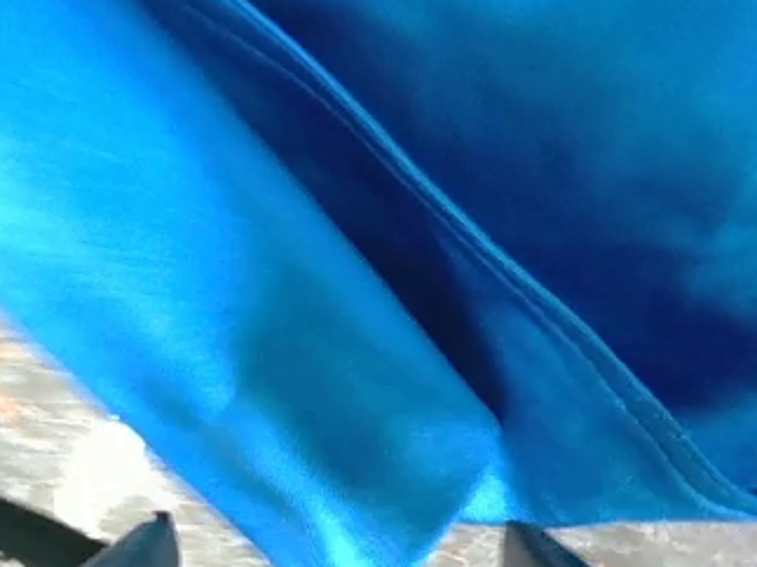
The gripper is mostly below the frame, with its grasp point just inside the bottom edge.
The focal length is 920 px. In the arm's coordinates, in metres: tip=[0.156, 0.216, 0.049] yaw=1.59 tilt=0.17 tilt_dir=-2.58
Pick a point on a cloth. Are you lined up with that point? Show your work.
Cloth: at (200, 153)
Going straight down, the gripper lands at: (338, 533)
Gap right in the picture ~ -0.019 m
Gap up in the picture ~ 0.059 m
Picture right, in the arm's axes = (cos(yaw), sin(yaw)) = (cos(1.59), sin(1.59)) = (-0.019, 1.000)
Picture up, in the arm's axes = (-sin(yaw), cos(yaw)) = (-1.000, -0.019)
Move = gap right * picture right + gap up * picture up = -0.019 * (-0.019, 1.000) + 0.059 * (-1.000, -0.019) = (-0.059, -0.020) m
New position = tip + move = (0.156, 0.216) + (-0.059, -0.020) = (0.097, 0.196) m
Length of the move = sqrt((-0.059)**2 + (-0.020)**2) = 0.062 m
Lined up (within 0.02 m)? 0.062 >= 0.02, so no
